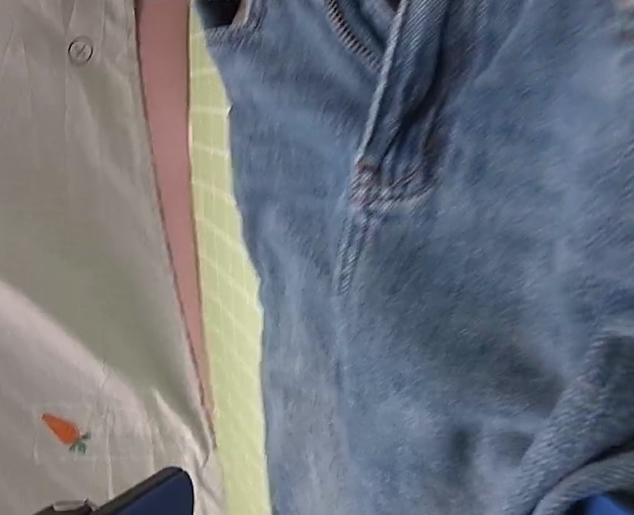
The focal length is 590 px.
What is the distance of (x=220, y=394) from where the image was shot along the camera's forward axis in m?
0.65

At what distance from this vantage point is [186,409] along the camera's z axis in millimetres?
693

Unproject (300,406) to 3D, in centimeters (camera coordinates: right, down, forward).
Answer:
(-1.1, 9.2, 35.9)

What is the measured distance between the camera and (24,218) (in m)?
0.56

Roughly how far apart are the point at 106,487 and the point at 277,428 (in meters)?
0.40

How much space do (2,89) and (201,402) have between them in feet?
1.42

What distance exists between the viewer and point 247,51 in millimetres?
269

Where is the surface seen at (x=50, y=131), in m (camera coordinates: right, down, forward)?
(-0.280, -0.137, 0.562)

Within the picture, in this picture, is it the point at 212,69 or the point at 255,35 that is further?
the point at 212,69

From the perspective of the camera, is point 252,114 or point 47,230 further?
point 47,230

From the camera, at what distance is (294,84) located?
0.820 ft

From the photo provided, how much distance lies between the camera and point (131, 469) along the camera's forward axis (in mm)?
692

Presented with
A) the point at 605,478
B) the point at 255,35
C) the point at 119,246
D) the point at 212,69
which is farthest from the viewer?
the point at 119,246

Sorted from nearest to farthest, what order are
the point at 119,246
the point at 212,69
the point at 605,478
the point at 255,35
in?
the point at 605,478 → the point at 255,35 → the point at 212,69 → the point at 119,246

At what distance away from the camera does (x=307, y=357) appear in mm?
334

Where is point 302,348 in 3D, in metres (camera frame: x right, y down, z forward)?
(-0.009, 0.052, 0.336)

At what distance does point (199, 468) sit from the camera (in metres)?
0.72

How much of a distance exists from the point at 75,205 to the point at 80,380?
19.7cm

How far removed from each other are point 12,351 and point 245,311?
0.29 meters

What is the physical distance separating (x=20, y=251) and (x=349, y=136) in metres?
0.47

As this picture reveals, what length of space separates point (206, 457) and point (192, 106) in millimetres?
433

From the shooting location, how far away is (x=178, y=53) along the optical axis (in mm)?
589

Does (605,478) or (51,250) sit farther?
(51,250)
